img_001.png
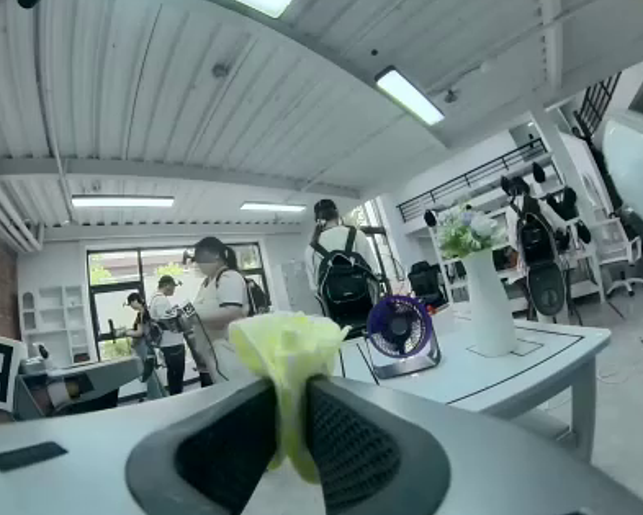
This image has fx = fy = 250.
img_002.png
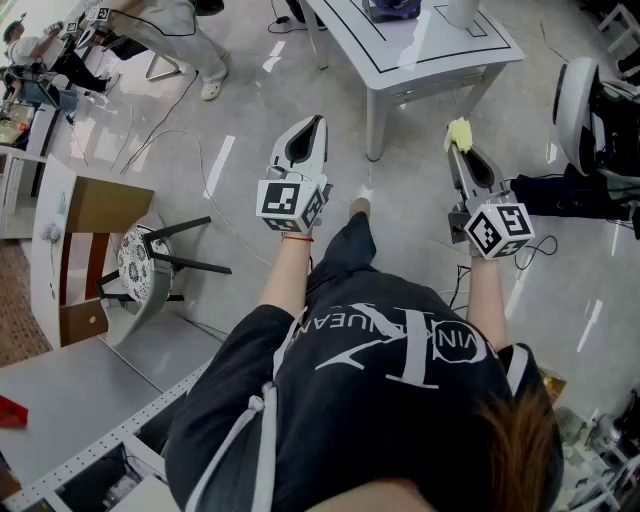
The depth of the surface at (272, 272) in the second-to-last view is 5.03 m.
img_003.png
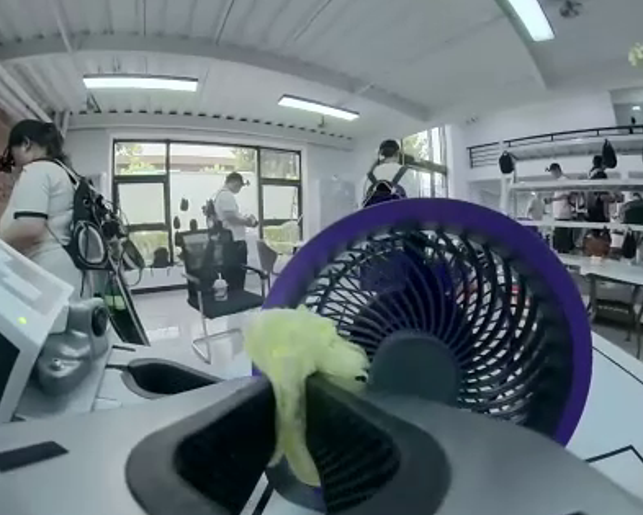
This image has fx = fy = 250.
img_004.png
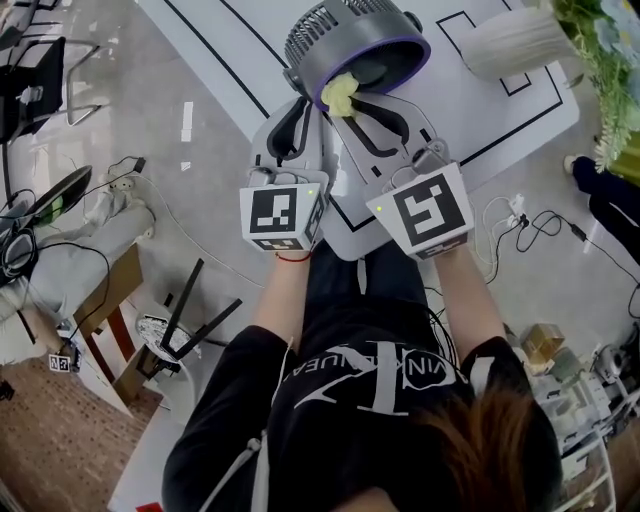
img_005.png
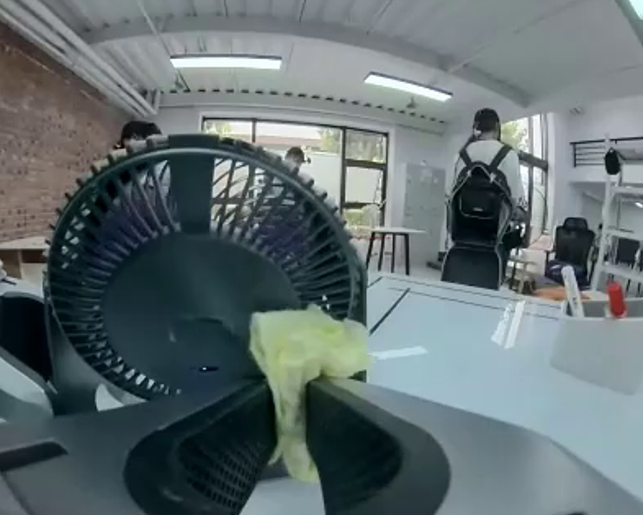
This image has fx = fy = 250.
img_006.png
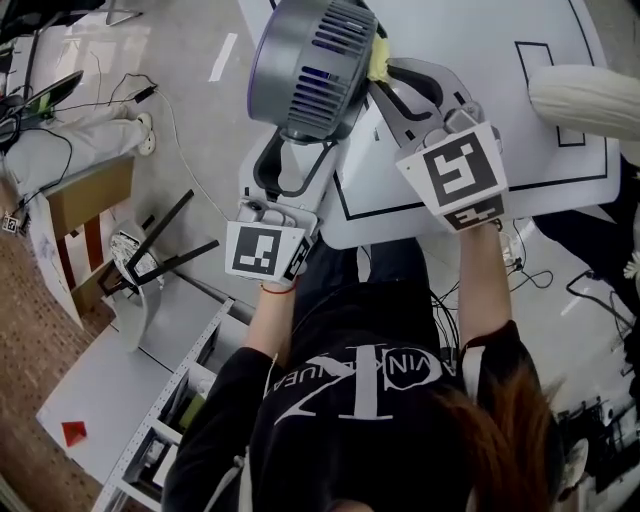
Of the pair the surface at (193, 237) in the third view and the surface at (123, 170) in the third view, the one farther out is the surface at (123, 170) in the third view.
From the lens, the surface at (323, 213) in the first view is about 1.60 m away.
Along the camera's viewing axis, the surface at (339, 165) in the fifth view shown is 4.32 m out.
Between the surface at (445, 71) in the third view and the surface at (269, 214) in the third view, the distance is 3.58 m.
